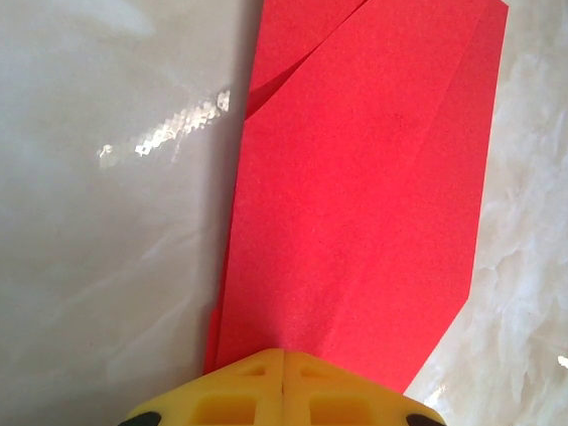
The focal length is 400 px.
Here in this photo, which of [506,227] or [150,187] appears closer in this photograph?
[150,187]

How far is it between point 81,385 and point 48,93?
50mm

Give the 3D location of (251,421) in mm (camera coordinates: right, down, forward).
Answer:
(-6, 38, 71)

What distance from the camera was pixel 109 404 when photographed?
7.2 cm

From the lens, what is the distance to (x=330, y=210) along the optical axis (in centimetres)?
9.4

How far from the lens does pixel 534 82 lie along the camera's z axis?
14.6cm

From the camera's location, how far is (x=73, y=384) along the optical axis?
0.224 feet

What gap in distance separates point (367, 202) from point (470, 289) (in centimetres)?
6.5

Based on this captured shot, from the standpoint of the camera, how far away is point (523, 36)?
138mm

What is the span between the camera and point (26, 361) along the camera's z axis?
64 mm

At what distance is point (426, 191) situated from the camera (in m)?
0.115

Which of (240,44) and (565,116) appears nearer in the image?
(240,44)

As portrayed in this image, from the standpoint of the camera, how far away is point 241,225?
0.082 m

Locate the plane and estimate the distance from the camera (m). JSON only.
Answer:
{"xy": [368, 183], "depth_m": 0.100}

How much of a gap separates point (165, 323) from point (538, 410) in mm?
197

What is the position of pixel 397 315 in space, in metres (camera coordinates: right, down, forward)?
(0.033, 0.030, 0.113)

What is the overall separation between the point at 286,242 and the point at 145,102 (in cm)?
4.0
